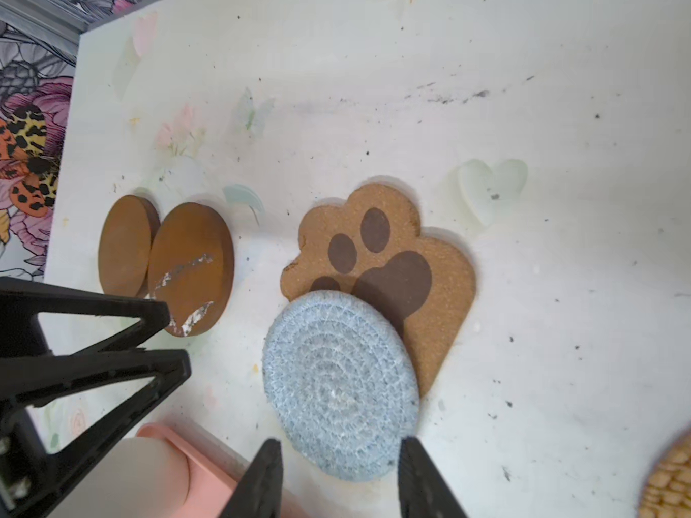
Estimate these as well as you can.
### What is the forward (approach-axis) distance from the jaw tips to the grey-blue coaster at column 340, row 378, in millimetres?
The grey-blue coaster at column 340, row 378: 89 mm.

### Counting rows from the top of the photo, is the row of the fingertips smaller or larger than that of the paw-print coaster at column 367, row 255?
The row number is larger for the fingertips.

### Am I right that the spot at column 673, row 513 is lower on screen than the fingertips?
Yes.

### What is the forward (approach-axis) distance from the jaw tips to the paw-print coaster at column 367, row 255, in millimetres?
The paw-print coaster at column 367, row 255: 124 mm.

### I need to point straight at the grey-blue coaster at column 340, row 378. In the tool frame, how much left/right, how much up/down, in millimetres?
Go 3 mm right and 60 mm down.

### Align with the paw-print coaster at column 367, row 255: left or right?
I'm going with right.

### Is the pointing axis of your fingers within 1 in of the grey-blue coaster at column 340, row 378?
no

